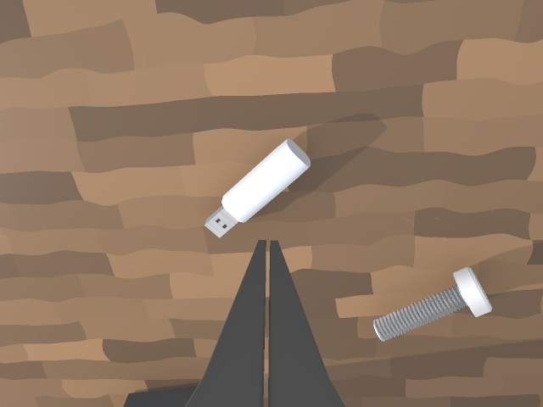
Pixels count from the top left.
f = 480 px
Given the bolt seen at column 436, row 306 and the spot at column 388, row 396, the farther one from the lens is the spot at column 388, row 396.
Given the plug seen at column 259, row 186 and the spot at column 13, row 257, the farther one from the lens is the spot at column 13, row 257.
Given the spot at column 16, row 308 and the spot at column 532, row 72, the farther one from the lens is the spot at column 16, row 308.
